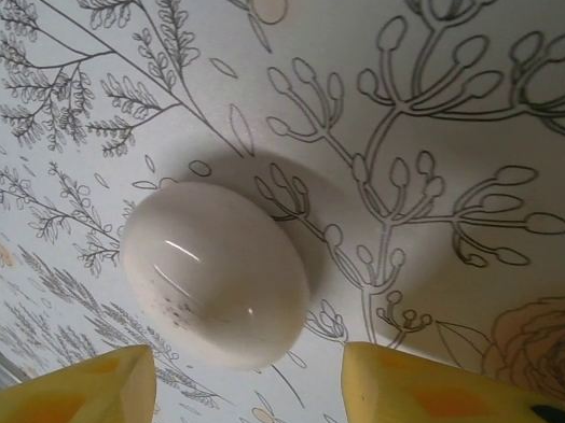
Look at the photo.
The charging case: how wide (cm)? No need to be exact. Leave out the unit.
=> 5
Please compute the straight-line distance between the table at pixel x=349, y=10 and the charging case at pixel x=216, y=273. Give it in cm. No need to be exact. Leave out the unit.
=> 6
